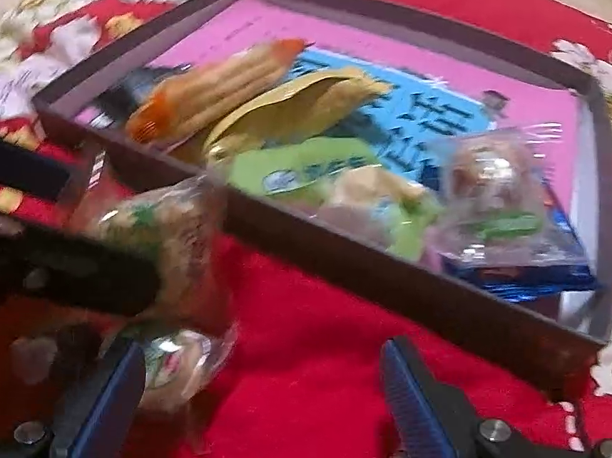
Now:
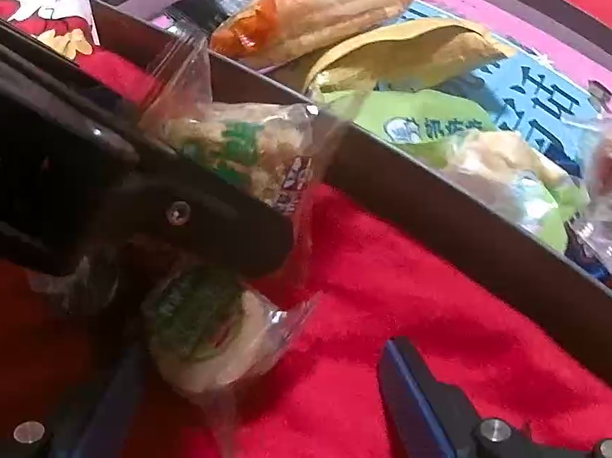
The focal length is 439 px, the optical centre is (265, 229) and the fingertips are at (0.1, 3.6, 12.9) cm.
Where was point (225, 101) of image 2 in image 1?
[132, 185]
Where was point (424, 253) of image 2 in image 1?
[309, 279]
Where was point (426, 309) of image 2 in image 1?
[319, 323]
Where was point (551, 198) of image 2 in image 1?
[406, 215]
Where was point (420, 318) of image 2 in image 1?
[316, 331]
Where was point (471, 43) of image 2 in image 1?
[346, 90]
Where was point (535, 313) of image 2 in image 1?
[413, 313]
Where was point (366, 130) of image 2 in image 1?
[240, 189]
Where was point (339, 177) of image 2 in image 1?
[238, 229]
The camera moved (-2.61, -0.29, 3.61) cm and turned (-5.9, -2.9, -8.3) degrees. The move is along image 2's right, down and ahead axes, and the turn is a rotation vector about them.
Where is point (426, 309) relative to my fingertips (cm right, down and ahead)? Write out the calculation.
In image 1: (319, 323)
Lens distortion: too large to triangulate
Estimated depth ≈ 12.0 cm
Right of the camera ≈ 4.7 cm
Down from the camera ≈ 2.3 cm
Offset = (right, down, depth) - fingertips = (4.7, 2.3, 12.0) - (0.1, 3.6, 12.9) = (4.6, -1.3, -0.9) cm
Between the fingers? maybe
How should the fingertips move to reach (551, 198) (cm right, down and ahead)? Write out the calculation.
In image 1: (406, 215)
Lens distortion: too large to triangulate
Estimated depth ≈ 11.0 cm
Right of the camera ≈ 8.5 cm
Down from the camera ≈ -0.9 cm
Offset = (right, down, depth) - fingertips = (8.5, -0.9, 11.0) - (0.1, 3.6, 12.9) = (8.4, -4.5, -1.9) cm
Between the fingers? no
